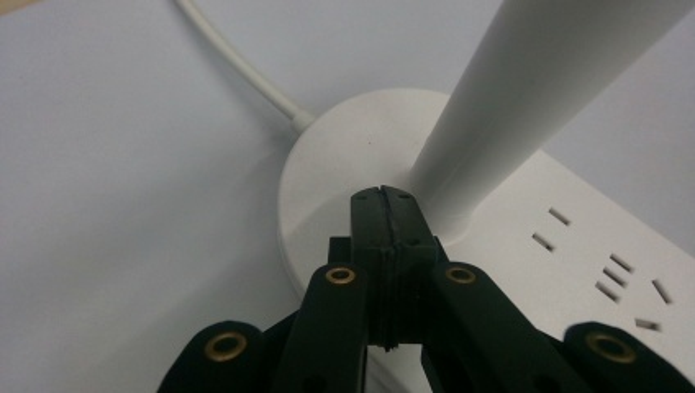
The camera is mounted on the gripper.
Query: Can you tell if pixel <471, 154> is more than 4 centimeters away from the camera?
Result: Yep.
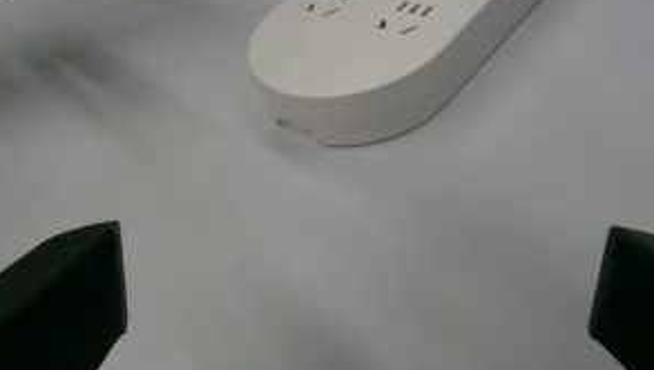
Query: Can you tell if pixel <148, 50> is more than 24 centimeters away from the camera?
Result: Yep.
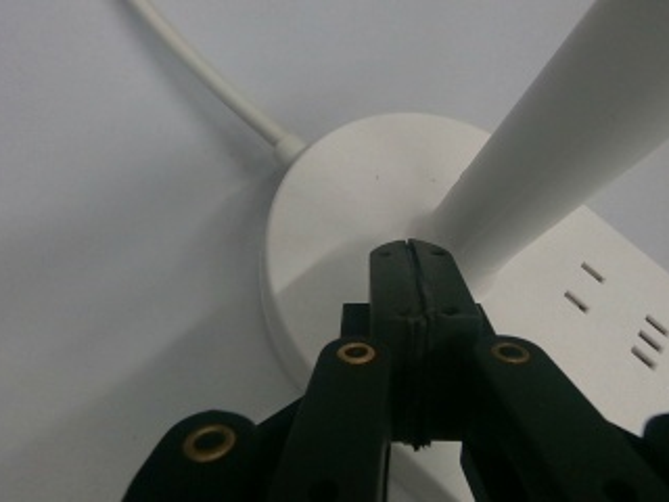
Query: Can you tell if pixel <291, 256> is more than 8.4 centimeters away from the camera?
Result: Yep.
